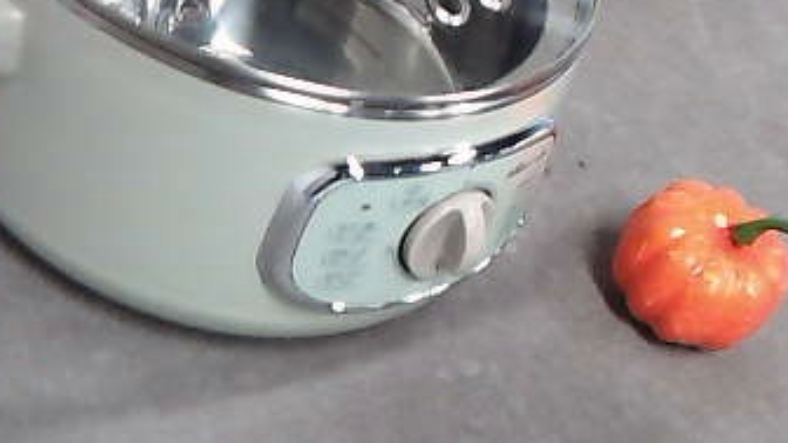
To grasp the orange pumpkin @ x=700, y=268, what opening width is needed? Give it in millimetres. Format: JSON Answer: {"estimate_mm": 78}
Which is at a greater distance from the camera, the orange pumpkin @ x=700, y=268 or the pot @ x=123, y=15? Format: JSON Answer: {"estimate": "orange pumpkin"}
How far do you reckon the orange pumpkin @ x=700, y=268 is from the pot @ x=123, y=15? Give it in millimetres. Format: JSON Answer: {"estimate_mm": 272}
